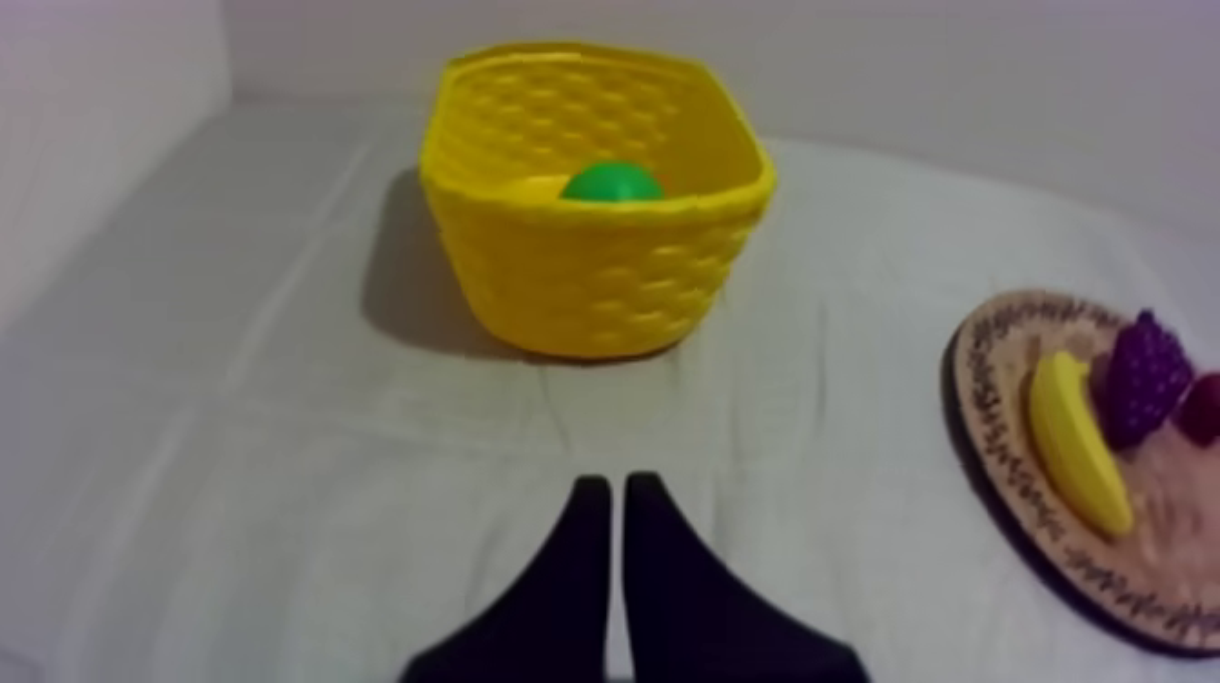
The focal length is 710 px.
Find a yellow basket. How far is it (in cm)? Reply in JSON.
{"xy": [600, 273], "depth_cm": 35.2}
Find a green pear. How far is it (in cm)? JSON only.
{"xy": [610, 180], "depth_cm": 43.5}
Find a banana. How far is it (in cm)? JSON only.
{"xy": [1075, 445], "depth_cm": 34.9}
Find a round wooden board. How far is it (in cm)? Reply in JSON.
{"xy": [1017, 493], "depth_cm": 34.9}
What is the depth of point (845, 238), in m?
0.55
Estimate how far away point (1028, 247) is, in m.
0.58
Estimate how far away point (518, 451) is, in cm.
36.0
